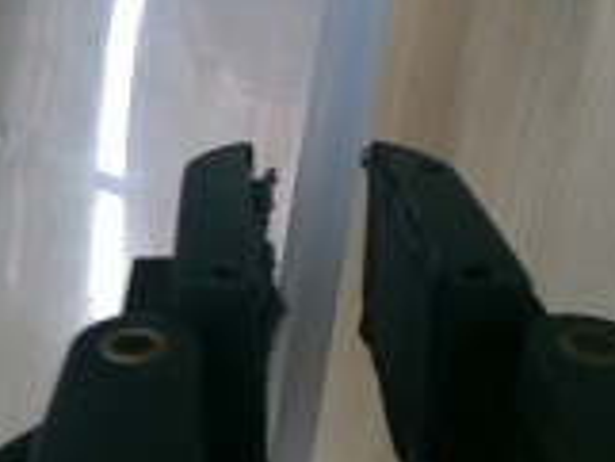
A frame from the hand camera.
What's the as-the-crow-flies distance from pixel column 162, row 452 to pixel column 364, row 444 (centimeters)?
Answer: I get 13.5 centimeters.
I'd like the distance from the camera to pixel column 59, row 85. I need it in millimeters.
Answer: That's 187 millimeters.
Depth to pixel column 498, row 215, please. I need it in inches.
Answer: Looks like 7.4 inches.
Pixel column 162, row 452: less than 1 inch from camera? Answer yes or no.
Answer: No
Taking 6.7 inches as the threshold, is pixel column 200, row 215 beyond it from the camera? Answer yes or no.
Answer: No
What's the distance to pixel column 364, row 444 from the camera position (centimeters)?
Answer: Close to 19.1 centimeters.
